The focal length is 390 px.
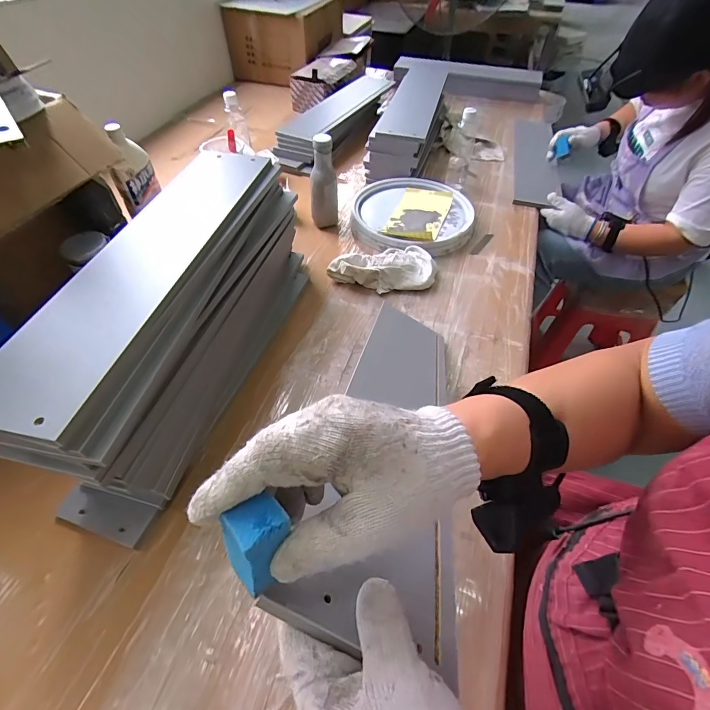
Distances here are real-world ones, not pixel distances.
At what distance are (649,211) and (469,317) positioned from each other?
2.381ft

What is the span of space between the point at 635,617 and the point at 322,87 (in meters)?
1.730

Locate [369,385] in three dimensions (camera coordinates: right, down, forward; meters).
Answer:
(0.029, 0.061, 0.779)

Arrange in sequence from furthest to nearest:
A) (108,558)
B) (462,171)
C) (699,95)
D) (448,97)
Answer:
(448,97)
(462,171)
(699,95)
(108,558)

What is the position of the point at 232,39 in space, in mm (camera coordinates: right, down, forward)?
(-516, -1328, 1651)

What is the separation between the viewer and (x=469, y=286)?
2.794 ft

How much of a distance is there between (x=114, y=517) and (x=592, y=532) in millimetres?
572

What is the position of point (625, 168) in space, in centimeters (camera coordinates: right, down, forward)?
(76.1, -52.5, 110.1)

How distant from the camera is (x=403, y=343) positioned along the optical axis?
73.6cm

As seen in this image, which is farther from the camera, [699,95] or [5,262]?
[699,95]

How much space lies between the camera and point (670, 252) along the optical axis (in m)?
1.020

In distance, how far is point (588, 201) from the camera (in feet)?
4.154

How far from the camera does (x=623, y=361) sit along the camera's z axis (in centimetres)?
29.9

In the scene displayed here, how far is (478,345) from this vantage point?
0.742 meters

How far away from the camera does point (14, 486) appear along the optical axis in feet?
1.831

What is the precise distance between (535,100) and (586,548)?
2.106 meters

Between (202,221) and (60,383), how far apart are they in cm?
36.2

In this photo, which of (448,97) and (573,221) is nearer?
(573,221)

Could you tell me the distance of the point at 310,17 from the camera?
161.5cm

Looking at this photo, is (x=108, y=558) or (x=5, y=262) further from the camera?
(x=5, y=262)

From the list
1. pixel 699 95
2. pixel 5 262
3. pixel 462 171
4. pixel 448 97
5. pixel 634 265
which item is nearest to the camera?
pixel 5 262

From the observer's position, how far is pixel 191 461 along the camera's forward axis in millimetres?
584

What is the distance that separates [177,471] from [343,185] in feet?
3.177
